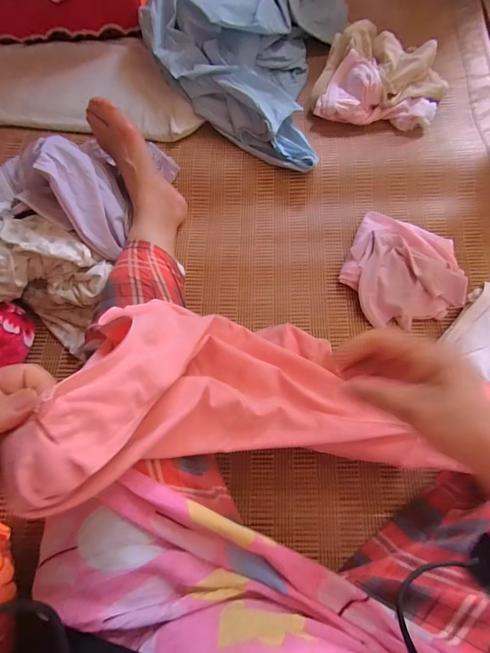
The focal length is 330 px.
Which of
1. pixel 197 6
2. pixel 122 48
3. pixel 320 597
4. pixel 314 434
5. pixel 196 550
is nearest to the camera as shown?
pixel 320 597

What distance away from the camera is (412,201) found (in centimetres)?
55.3

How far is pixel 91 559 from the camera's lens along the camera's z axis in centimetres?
28.4

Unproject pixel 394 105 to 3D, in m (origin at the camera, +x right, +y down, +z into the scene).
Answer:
(0.260, -0.383, 0.574)

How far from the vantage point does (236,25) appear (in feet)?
1.796

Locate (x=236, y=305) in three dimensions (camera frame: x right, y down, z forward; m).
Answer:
(-0.014, -0.032, 0.515)

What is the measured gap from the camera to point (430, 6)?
665 mm

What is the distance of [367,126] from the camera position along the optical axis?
23.78 inches

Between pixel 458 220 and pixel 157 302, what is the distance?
1.610ft

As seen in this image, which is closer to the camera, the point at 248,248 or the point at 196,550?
the point at 196,550

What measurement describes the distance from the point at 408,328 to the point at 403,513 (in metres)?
0.246

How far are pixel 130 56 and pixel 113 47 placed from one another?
42 millimetres

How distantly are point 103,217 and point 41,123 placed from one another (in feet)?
1.031

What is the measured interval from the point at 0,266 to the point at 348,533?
55.5 centimetres

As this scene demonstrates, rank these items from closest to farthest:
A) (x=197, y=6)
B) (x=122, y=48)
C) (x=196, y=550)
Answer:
(x=196, y=550), (x=197, y=6), (x=122, y=48)

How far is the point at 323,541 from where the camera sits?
0.408 meters

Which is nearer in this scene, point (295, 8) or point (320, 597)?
point (320, 597)

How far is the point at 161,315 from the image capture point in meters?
0.373

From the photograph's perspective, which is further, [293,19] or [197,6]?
[293,19]

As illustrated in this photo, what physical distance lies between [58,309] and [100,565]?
0.347 metres

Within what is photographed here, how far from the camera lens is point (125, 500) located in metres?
0.303

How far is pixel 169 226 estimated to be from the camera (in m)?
0.506

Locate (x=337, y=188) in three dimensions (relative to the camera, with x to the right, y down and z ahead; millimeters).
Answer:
(158, -235, 565)
